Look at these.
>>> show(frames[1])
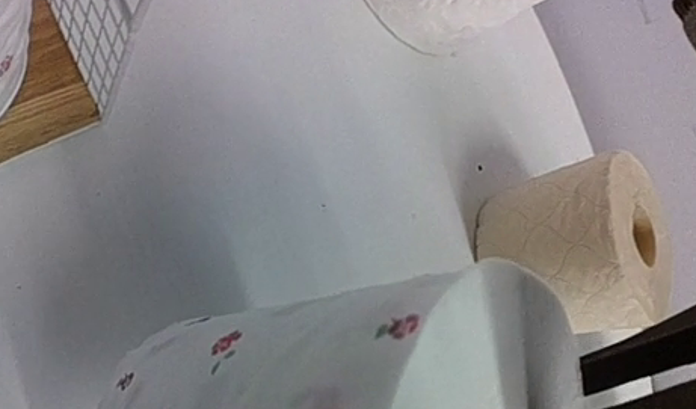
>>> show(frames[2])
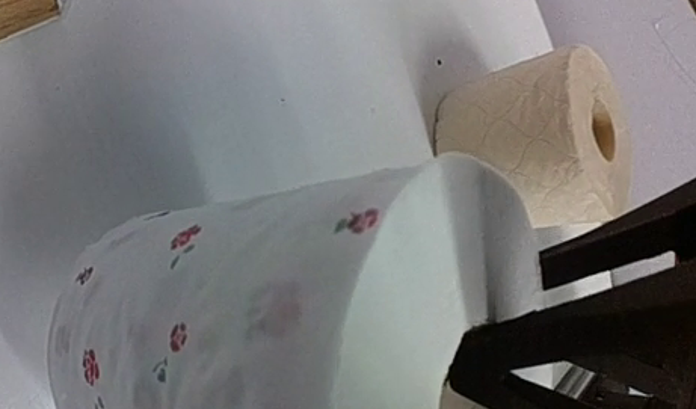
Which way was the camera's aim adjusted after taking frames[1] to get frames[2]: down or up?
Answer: down
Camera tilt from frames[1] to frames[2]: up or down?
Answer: down
